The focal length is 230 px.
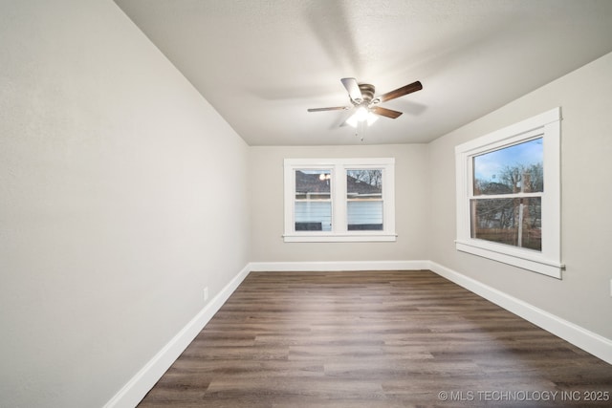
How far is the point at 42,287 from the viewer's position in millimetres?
923

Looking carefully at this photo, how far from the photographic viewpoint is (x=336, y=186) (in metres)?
4.31

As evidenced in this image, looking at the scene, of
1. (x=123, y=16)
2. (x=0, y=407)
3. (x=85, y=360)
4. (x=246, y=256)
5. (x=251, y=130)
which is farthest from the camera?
(x=246, y=256)

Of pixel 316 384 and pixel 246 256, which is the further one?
pixel 246 256

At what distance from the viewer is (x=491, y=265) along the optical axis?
287 centimetres

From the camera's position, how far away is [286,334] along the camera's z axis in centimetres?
215

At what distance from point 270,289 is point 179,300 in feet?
5.15

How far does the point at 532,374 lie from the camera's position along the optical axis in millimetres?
1645

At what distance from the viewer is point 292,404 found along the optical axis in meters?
1.42

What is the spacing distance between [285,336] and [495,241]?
2.82 m

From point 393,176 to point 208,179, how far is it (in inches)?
126

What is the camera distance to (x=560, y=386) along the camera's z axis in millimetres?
1535

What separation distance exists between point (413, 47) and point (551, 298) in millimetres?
2586

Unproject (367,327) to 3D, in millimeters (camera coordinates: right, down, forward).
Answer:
(609, 1218, 2287)

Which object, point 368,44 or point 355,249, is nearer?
point 368,44

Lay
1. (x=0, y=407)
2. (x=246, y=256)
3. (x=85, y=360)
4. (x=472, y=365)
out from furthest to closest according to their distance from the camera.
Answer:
1. (x=246, y=256)
2. (x=472, y=365)
3. (x=85, y=360)
4. (x=0, y=407)

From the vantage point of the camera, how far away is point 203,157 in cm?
236

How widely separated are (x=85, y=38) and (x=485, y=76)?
2.79 m

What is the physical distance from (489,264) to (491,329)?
96 centimetres

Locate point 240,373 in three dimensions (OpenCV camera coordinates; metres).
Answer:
(-0.47, 1.22, 1.67)

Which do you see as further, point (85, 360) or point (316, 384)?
point (316, 384)

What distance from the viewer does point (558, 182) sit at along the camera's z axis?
2.11m

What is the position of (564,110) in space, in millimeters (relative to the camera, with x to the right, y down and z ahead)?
(2297, -832, 2057)
